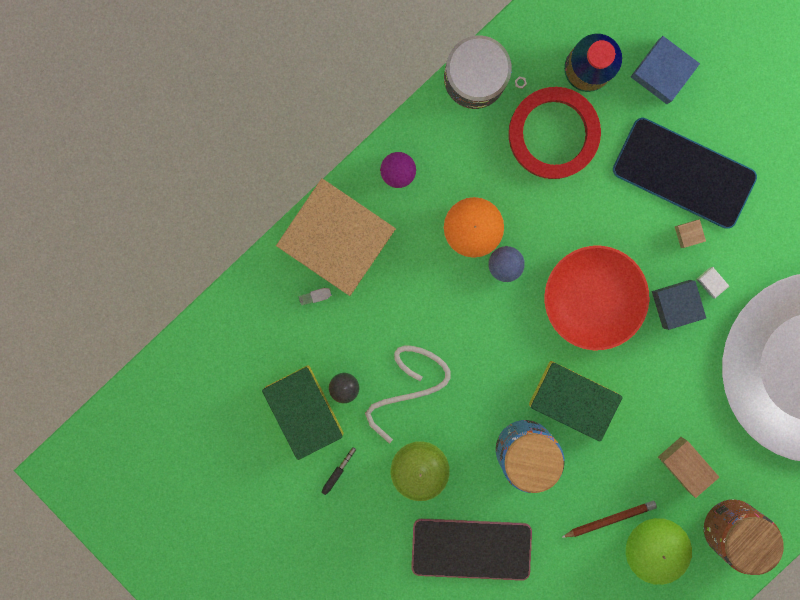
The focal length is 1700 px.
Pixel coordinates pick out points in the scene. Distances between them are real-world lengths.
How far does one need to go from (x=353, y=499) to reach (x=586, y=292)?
373 mm

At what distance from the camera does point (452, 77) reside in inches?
75.61

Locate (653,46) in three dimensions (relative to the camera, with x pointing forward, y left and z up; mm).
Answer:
(2017, -300, 300)

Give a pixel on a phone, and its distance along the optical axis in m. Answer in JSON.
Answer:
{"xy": [471, 549], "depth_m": 2.035}

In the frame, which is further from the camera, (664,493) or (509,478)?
(664,493)

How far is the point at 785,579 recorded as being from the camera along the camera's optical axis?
2.983 metres

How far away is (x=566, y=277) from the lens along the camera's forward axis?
202.8 centimetres

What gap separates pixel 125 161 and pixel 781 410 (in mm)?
1371

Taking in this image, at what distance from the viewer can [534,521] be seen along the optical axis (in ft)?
6.702

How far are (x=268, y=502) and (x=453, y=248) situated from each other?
1.239 ft

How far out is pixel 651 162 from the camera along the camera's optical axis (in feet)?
6.641

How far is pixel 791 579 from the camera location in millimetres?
2983

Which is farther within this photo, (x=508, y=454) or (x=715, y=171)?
(x=715, y=171)

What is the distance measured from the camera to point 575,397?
2002 mm

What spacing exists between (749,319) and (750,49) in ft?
1.055

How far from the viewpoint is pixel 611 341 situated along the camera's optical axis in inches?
79.48

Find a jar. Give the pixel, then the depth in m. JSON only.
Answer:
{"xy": [743, 537], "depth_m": 1.905}

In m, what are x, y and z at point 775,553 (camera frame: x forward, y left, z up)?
(1.905, -0.420, -0.283)
